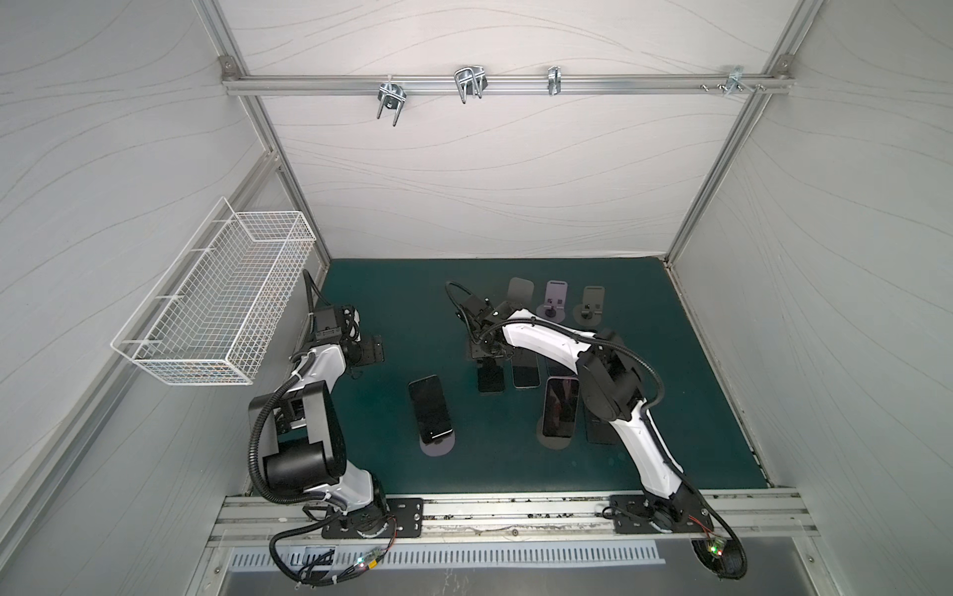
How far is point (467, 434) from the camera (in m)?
0.866
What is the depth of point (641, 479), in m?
0.677
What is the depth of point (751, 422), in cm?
93.2
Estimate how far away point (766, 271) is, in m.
0.866
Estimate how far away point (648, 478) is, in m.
0.654
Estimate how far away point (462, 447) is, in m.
0.845
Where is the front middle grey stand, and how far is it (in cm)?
(550, 442), 85.5 cm
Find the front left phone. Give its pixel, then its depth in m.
(434, 418), 0.798 m
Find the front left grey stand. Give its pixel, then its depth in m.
(445, 445), 0.849 m
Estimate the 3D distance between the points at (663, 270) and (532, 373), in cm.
62.3
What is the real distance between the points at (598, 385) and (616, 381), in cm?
5.6
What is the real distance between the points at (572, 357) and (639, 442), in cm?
19.2
